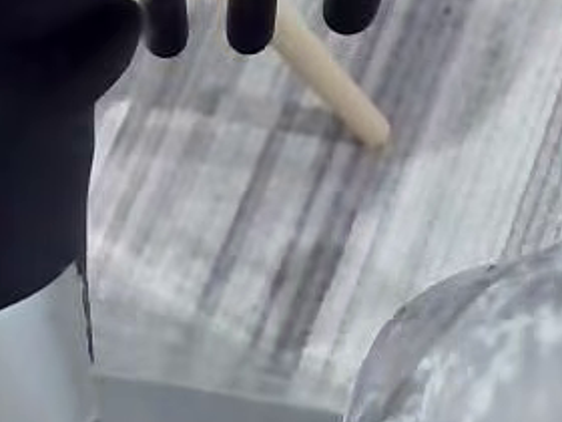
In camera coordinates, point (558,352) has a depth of 0.101 metres.
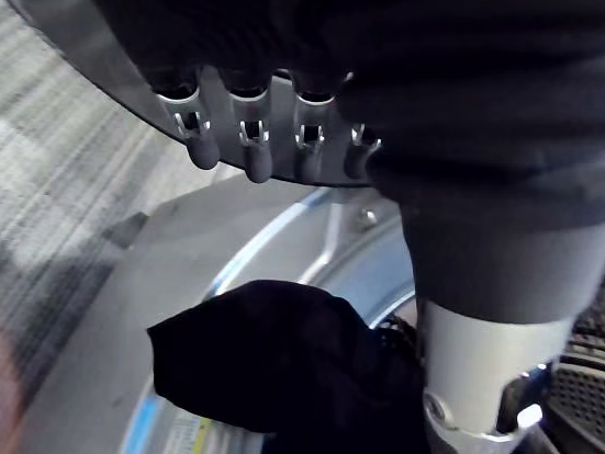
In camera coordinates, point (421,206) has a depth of 0.068 metres.
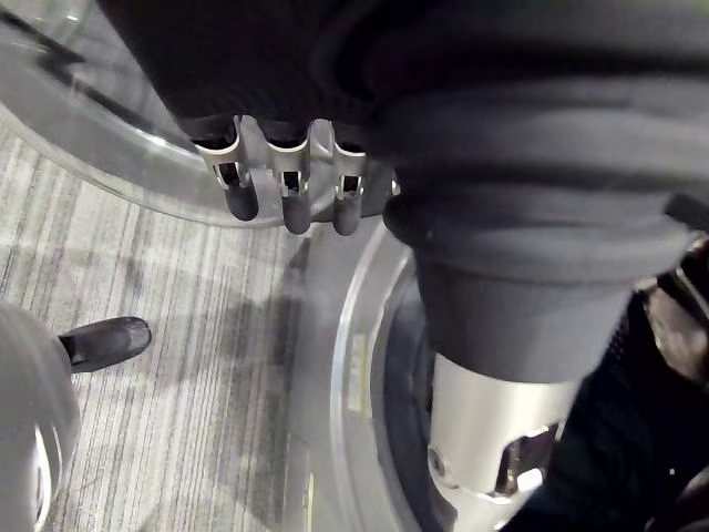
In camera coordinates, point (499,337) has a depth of 0.066 metres.
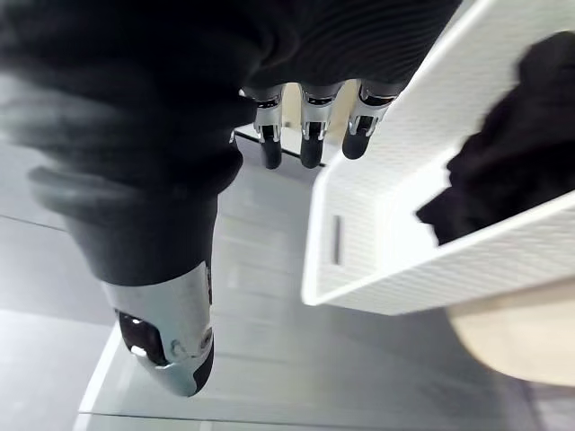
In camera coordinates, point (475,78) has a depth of 0.289 metres.
